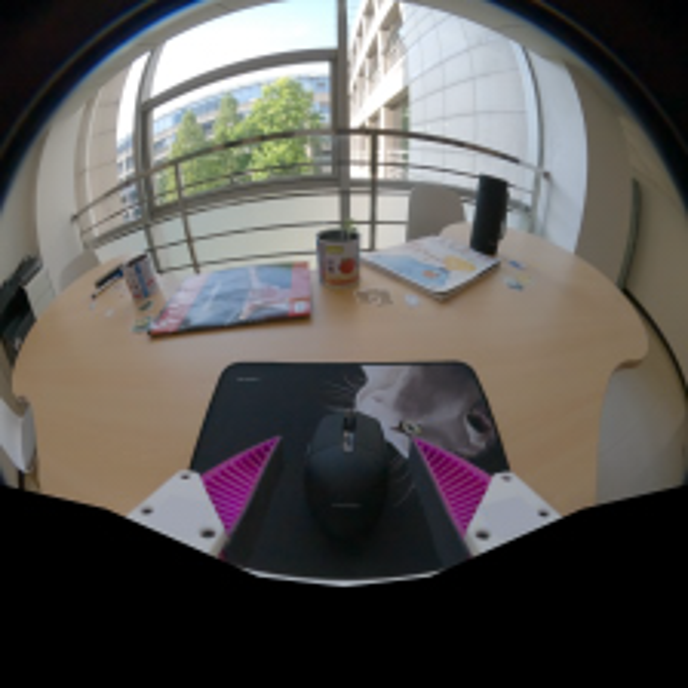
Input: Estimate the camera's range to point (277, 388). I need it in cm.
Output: Approximately 27.9 centimetres.
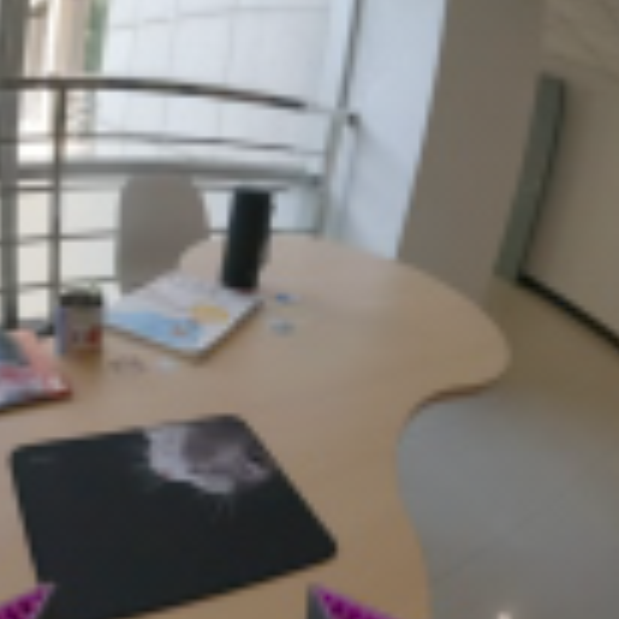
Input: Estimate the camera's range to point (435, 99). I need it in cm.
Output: Approximately 216.8 centimetres.
